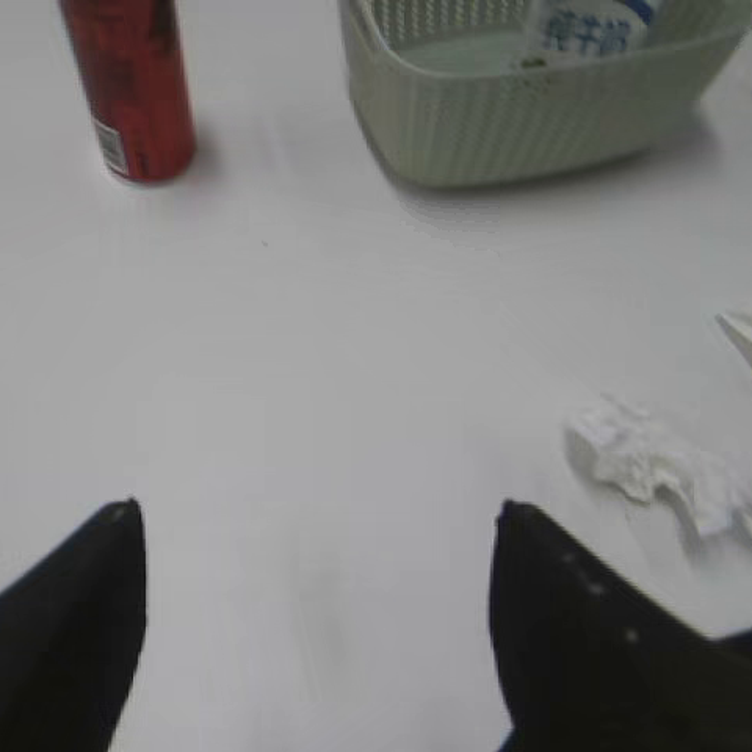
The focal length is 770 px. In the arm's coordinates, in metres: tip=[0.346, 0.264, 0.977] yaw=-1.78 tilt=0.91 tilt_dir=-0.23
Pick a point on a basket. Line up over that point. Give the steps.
Basket: pixel (535, 118)
Going straight down, the gripper lands at: (289, 725)
Gap right in the picture ~ 0.116 m
Gap up in the picture ~ 0.272 m
Picture right, in the arm's axes = (cos(yaw), sin(yaw)) = (cos(-1.78), sin(-1.78)) = (-0.208, -0.978)
Picture up, in the arm's axes = (-sin(yaw), cos(yaw)) = (0.978, -0.208)
Move = gap right * picture right + gap up * picture up = 0.116 * (-0.208, -0.978) + 0.272 * (0.978, -0.208) = (0.242, -0.170) m
New position = tip + move = (0.346, 0.264) + (0.242, -0.170) = (0.588, 0.094) m
Distance to move = sqrt(0.242**2 + (-0.170)**2) = 0.296 m
Lined up to begin with (within 0.02 m)? 0.296 >= 0.02, so no
